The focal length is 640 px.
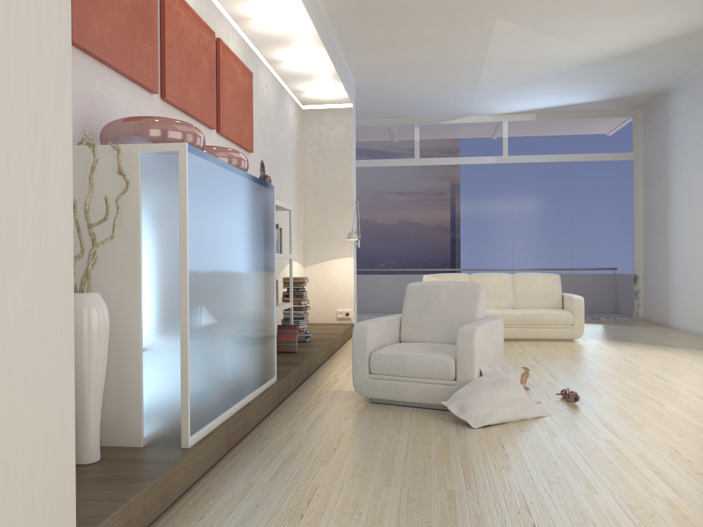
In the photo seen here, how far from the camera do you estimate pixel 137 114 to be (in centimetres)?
390

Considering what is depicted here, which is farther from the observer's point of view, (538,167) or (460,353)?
(538,167)

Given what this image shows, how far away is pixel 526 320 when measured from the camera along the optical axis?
8047mm

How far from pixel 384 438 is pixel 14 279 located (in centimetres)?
245

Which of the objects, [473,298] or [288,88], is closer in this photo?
[473,298]

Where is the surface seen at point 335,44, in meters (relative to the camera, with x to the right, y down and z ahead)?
(-0.19, -2.51, 7.30)

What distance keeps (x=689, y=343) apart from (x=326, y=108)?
5593 millimetres

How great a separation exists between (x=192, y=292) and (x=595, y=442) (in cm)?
233

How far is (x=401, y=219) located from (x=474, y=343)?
43.5 ft

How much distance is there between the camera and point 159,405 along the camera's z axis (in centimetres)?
291

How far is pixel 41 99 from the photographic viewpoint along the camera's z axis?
1.77 m

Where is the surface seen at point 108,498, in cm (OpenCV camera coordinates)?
(-87, 85, 228)

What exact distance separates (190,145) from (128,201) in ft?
1.26

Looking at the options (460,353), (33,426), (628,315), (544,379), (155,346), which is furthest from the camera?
(628,315)

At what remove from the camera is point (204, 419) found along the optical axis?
3.09 metres

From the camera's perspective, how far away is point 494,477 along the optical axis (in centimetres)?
297

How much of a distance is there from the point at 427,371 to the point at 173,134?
2.29 m

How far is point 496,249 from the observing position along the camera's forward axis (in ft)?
36.8

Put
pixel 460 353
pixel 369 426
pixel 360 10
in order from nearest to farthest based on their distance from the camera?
pixel 369 426
pixel 460 353
pixel 360 10

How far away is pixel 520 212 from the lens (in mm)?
11151

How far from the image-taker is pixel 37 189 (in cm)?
174

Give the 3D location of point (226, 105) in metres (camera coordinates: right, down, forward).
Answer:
(-1.08, -1.37, 5.49)

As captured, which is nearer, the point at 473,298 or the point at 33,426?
the point at 33,426
